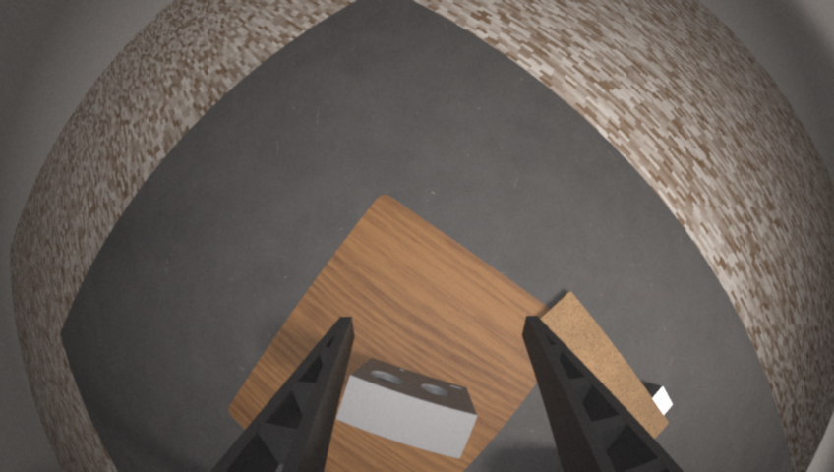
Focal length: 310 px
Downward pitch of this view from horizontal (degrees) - 77 deg
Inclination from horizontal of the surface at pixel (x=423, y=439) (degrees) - 0 deg
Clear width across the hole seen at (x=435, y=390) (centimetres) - 3cm
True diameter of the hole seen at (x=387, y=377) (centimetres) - 3cm
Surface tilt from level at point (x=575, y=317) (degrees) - 10 deg
